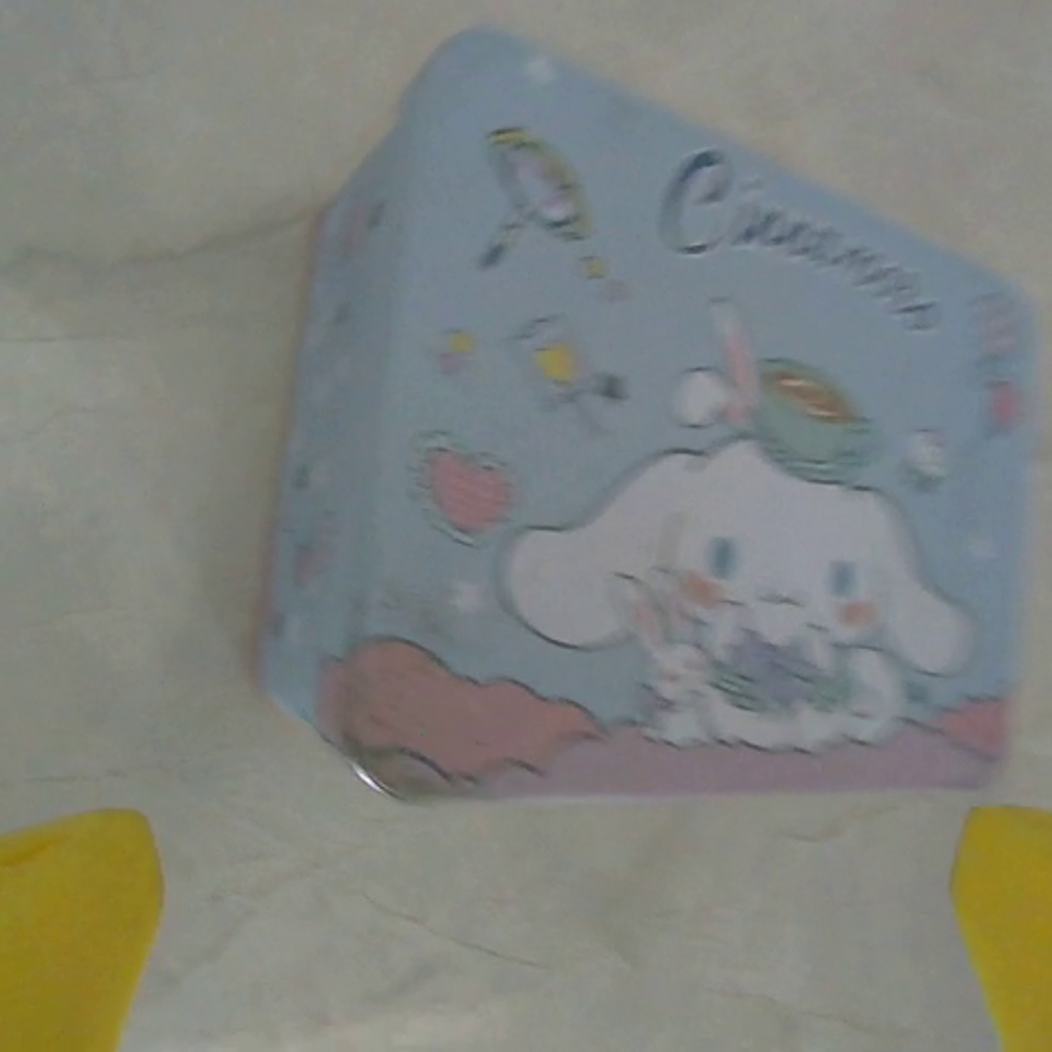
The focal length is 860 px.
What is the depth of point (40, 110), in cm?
17.5
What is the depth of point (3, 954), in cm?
6.8
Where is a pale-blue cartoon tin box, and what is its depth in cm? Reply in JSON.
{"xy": [656, 472], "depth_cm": 16.0}
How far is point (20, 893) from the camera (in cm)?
7.1
